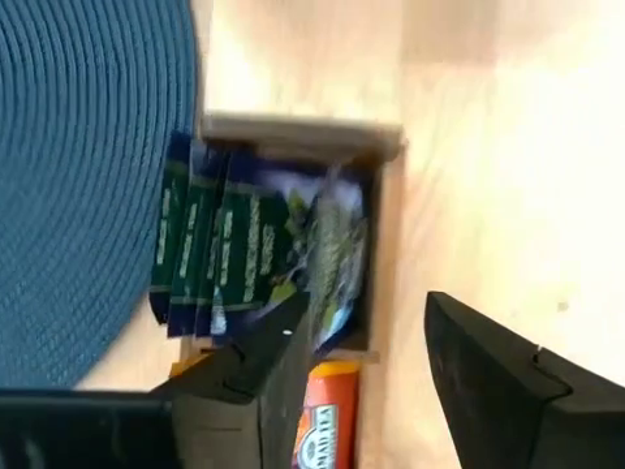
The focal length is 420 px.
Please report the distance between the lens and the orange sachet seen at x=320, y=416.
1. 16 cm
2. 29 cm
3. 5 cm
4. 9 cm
1
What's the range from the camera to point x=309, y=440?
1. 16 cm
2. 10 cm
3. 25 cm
1
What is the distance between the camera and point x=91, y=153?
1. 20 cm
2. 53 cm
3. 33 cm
1
